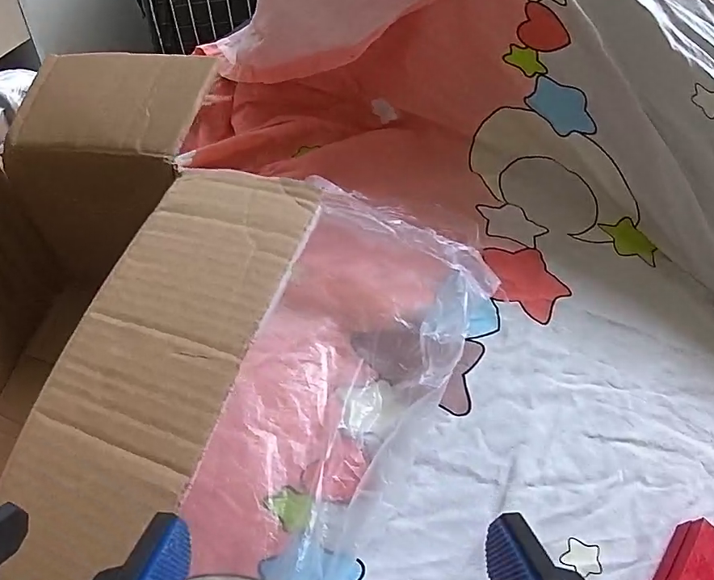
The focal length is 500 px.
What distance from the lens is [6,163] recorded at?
11.05 inches

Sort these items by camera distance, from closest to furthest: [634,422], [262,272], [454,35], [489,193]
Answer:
1. [262,272]
2. [634,422]
3. [454,35]
4. [489,193]

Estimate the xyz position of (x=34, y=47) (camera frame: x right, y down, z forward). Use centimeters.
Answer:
(-46.7, -39.9, 56.9)

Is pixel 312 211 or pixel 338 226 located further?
pixel 338 226

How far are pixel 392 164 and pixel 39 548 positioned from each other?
440 mm

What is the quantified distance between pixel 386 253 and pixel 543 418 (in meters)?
0.168

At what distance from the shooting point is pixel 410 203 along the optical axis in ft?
1.481

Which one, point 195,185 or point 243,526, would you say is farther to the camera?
point 243,526

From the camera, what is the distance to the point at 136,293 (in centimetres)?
20.1

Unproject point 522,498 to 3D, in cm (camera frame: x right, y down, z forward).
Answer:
(11.4, 13.5, 29.9)

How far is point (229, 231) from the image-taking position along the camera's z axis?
0.223 m

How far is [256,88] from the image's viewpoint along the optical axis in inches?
20.41

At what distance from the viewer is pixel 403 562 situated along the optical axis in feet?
0.893

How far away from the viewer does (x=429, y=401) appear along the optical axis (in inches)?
12.05

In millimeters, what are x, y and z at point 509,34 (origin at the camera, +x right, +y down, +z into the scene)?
(136, -238, 394)

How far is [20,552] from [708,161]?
0.537 metres

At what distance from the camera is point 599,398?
0.348m

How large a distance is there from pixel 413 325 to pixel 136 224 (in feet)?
0.671

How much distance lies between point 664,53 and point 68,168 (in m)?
0.471

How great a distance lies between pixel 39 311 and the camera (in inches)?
14.20

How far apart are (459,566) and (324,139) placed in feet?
1.347

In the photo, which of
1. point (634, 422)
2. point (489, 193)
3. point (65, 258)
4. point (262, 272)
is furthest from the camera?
point (489, 193)
